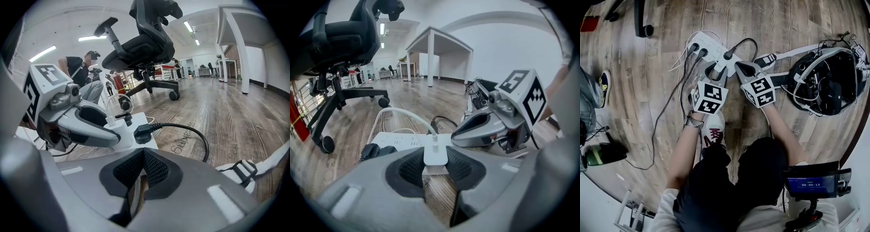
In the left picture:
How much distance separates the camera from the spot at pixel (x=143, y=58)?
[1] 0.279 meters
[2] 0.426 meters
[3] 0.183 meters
2
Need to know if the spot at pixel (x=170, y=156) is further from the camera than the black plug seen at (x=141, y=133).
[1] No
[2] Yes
1
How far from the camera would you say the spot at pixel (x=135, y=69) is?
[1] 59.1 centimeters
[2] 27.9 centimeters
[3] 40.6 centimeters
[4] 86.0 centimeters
1
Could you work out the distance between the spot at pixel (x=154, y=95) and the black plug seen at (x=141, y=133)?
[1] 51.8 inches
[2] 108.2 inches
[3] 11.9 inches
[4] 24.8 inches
4
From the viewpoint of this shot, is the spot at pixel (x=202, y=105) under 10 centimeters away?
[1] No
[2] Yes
1
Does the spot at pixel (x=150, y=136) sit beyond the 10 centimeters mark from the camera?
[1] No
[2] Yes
2
